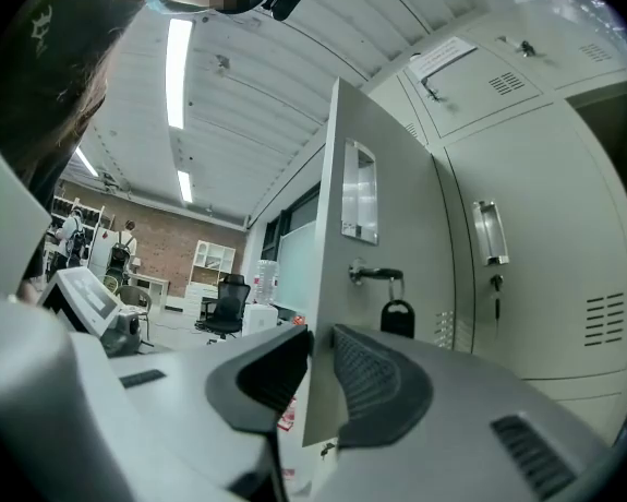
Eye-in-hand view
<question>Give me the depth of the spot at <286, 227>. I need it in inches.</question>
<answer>129 inches</answer>
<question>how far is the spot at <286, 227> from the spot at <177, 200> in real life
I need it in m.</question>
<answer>3.17 meters</answer>
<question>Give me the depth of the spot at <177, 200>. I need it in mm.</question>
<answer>3526 millimeters</answer>
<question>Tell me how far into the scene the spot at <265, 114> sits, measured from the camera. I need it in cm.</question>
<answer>156 centimeters</answer>
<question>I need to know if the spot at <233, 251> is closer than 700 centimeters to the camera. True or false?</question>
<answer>true</answer>
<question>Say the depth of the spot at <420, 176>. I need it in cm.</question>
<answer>20 centimeters</answer>
